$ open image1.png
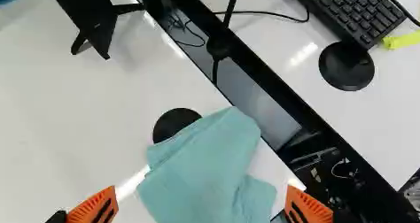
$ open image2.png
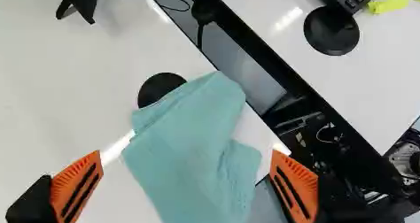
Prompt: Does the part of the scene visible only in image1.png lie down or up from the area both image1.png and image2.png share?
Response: up

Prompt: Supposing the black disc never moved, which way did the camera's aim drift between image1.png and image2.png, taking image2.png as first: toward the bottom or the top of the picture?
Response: the top

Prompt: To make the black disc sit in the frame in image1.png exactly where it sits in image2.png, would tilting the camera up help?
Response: no

